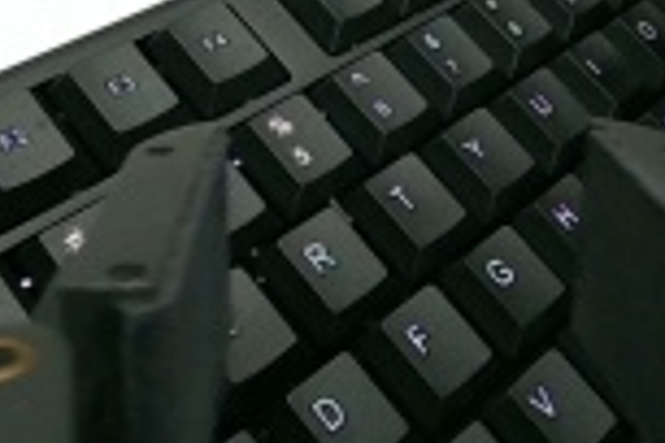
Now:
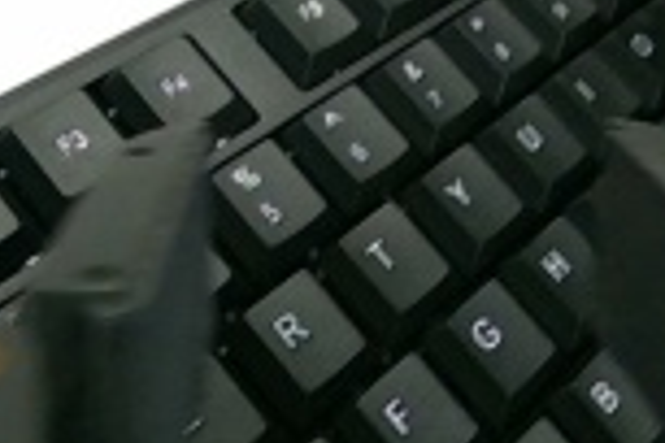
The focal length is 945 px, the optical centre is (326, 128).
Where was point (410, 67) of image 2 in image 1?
[430, 38]
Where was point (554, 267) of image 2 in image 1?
[564, 216]
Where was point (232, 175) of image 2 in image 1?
[268, 122]
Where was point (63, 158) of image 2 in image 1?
[113, 100]
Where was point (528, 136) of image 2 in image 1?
[539, 103]
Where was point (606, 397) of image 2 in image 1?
hidden
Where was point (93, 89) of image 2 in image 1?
[142, 43]
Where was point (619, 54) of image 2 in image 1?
[625, 37]
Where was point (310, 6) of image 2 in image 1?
out of view
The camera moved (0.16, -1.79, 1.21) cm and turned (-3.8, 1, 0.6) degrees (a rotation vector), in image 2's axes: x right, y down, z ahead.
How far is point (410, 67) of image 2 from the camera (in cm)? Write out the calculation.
Same point in image 1: (430, 38)
Lens distortion: small
Without the rotation = (430, 38) rotated by (3.8, -1, -0.6) degrees = (413, -27)
Shift in y = -27 - 67 = -94 px
Pixels from centre = -27 - 128 = -155 px
Depth = (focal length * move down - pixels from centre * move ahead) / shift = (945 * (-1.79) - (-155) * 1.21) / (-94) = (-1691.55 - (-187.55)) / (-94) = -1504 / (-94) = 16.0 cm
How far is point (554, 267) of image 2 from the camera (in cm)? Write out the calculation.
Same point in image 1: (564, 216)
Lens distortion: small
Without the rotation = (564, 216) rotated by (3.8, -1, -0.6) degrees = (546, 150)
Shift in y = 150 - 267 = -117 px
Pixels from centre = 150 - 128 = 22 px
Depth = (focal length * move down - pixels from centre * move ahead) / shift = (945 * (-1.79) - 22 * 1.21) / (-117) = (-1691.55 - 26.62) / (-117) = -1718.17 / (-117) = 14.7 cm
